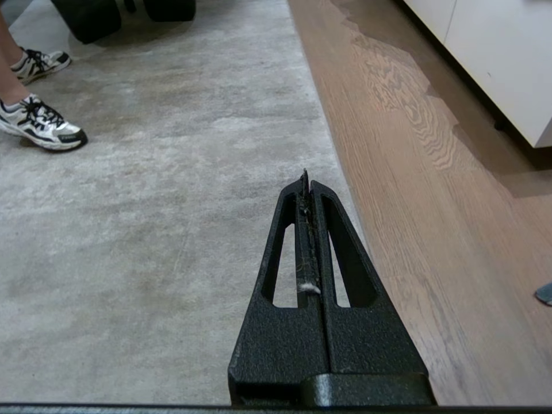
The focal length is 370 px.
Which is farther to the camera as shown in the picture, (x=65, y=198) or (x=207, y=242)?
(x=65, y=198)

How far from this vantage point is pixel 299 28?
1.716m

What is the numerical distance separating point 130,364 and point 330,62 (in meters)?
1.278

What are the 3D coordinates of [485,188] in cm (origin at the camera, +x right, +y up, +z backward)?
(56.9, 4.8, -100.7)

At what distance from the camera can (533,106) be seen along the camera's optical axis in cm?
93.5

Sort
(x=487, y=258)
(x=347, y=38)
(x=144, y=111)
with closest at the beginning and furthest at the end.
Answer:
(x=487, y=258) < (x=144, y=111) < (x=347, y=38)

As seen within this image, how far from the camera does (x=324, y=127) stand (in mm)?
1214

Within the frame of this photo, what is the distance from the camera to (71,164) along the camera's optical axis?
116.5 centimetres

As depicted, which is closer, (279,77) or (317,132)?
(317,132)

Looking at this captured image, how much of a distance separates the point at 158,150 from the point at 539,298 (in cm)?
108.9

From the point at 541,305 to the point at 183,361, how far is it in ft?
2.501

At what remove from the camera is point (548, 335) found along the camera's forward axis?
73.9 cm

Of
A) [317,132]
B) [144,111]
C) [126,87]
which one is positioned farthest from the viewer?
[126,87]

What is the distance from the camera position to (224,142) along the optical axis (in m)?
1.193

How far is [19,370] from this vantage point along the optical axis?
2.489ft

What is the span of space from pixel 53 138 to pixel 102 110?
247 mm

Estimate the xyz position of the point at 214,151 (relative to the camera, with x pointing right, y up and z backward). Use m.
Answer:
(-0.193, 0.172, -1.166)

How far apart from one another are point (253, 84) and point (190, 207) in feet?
2.072

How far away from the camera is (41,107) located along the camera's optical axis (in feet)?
3.766

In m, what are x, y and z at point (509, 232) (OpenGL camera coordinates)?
(0.576, -0.062, -0.908)

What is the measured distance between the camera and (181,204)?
1027 mm

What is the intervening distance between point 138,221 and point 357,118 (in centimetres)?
76.8

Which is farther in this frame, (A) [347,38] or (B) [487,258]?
(A) [347,38]
